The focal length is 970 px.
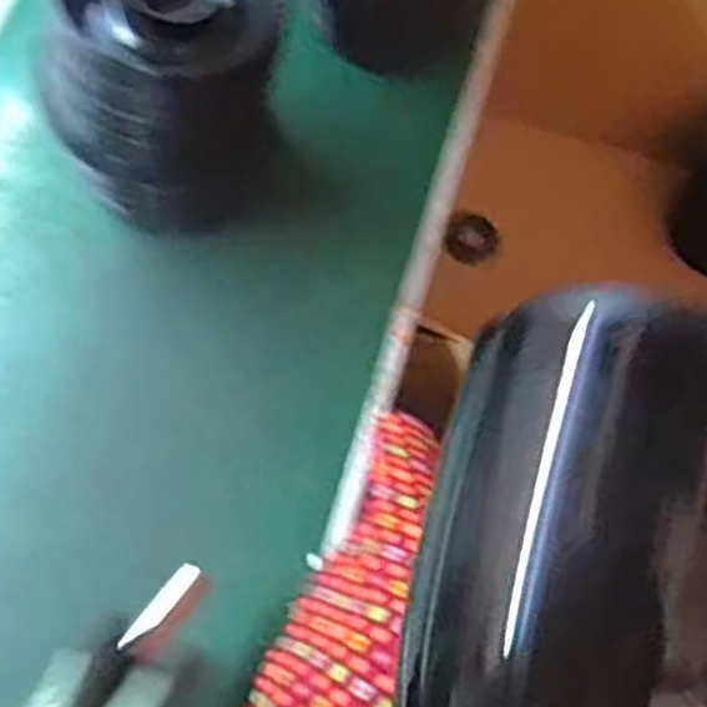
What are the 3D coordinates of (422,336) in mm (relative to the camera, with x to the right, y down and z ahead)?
(45, -11, 638)

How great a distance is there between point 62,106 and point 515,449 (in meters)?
0.35

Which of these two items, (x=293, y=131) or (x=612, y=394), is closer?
(x=612, y=394)

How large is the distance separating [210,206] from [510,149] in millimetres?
672

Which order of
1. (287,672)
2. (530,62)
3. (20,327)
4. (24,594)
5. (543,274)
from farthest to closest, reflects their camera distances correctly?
(543,274)
(530,62)
(20,327)
(24,594)
(287,672)

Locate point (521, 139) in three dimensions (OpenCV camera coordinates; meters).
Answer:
(0.205, -0.262, 1.189)

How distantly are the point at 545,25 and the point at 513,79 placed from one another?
0.08m

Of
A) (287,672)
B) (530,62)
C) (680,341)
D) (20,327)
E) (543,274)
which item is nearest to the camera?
(680,341)

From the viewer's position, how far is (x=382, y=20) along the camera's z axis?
2.068ft

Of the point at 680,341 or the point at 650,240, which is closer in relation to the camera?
the point at 680,341

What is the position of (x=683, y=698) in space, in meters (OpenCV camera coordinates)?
(0.097, 0.101, 0.284)

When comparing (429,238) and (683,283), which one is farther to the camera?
(683,283)

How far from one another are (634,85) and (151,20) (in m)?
0.69

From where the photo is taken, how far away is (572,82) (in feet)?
3.61

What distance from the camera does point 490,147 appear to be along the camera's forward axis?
1226 mm

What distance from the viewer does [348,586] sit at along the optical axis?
47.2 centimetres

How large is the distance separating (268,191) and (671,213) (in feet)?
2.06

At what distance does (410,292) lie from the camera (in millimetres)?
618

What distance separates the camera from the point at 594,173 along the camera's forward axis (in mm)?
1153

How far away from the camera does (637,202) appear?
3.703 feet

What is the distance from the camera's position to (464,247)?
1.06 metres

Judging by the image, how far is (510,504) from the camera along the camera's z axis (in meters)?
0.31

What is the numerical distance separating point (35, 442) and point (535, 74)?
0.78m
